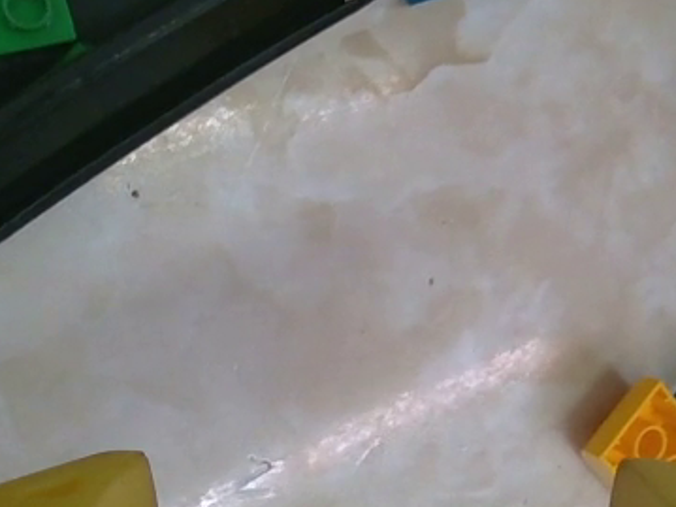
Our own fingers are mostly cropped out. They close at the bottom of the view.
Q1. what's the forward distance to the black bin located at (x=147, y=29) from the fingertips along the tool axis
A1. The black bin located at (x=147, y=29): 7.2 cm.

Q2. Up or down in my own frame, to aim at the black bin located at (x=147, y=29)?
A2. Up, in the image.

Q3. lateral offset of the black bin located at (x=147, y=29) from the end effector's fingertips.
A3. Roughly 4.5 cm to the left.

